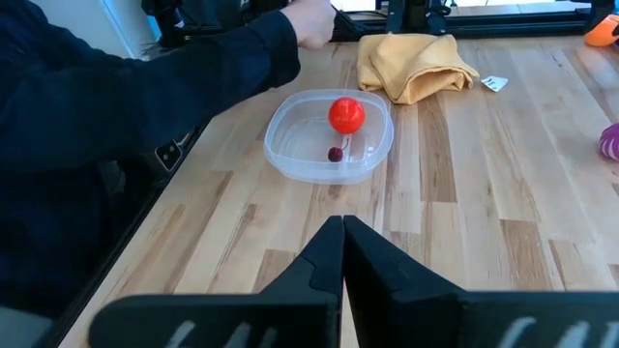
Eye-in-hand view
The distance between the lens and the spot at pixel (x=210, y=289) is 34.6 centimetres.
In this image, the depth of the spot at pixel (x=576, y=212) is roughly 36.5 centimetres.
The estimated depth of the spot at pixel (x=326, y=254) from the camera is 7.4 centimetres.
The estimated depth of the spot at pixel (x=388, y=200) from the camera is 40.6 centimetres.
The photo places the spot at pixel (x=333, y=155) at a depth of 45.1 centimetres.
